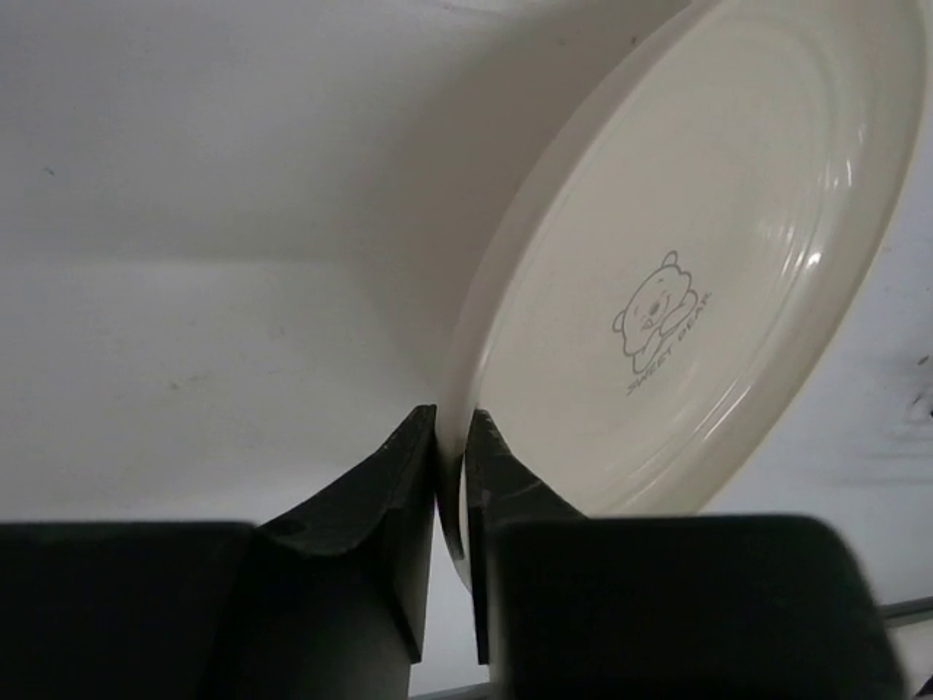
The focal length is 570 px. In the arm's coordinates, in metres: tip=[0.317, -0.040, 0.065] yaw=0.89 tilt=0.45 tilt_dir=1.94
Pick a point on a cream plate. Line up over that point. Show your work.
Cream plate: pixel (678, 258)
Spot straight below the gripper: (417, 335)
Error right in the image ≈ 0.080 m
Error up in the image ≈ 0.026 m
Image right, in the arm's axes = (cos(yaw), sin(yaw)) = (cos(0.89), sin(0.89)) = (0.629, 0.777)
Image up, in the arm's axes = (-sin(yaw), cos(yaw)) = (-0.777, 0.629)
Move = error right × image right + error up × image up = 0.080 × (0.629, 0.777) + 0.026 × (-0.777, 0.629) = (0.030, 0.079) m
Goal = tip + move = (0.317, -0.040) + (0.030, 0.079) = (0.347, 0.039) m
Length of the move = √(0.030² + 0.079²) = 0.085 m
Lined up before the move (within 0.02 m)? 0.085 ≥ 0.02, so no
